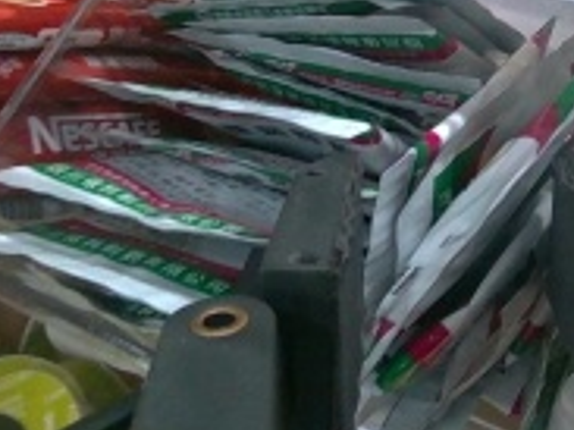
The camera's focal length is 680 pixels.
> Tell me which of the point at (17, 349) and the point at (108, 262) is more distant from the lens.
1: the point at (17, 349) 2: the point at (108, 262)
1
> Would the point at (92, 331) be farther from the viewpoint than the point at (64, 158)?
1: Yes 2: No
2
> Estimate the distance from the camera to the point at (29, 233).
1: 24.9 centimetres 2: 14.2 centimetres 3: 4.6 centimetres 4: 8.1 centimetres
2
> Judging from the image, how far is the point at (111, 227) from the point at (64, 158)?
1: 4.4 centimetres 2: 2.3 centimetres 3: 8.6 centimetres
2
